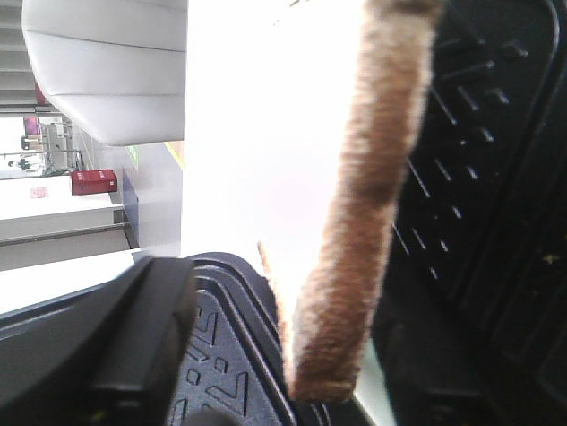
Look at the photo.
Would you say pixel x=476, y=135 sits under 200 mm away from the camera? Yes
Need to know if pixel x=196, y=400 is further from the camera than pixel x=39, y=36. No
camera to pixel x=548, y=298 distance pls About 115 mm
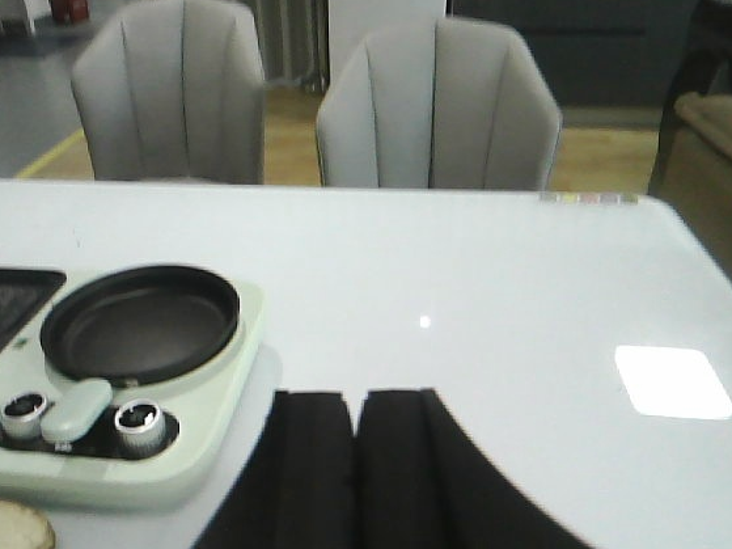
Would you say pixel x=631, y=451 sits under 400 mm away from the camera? No
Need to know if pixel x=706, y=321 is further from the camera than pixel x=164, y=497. Yes
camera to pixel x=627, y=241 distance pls About 822 mm
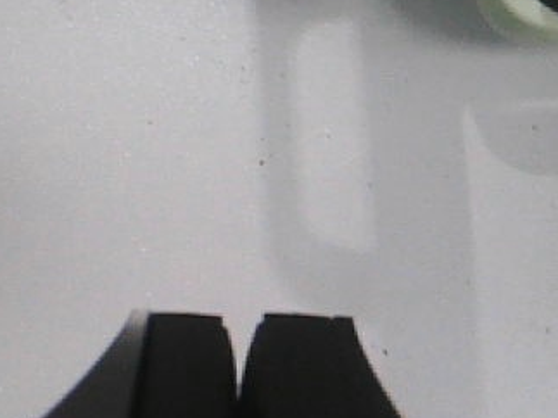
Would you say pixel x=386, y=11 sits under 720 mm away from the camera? Yes
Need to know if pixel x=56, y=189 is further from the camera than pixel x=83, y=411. Yes
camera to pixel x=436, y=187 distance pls About 342 mm
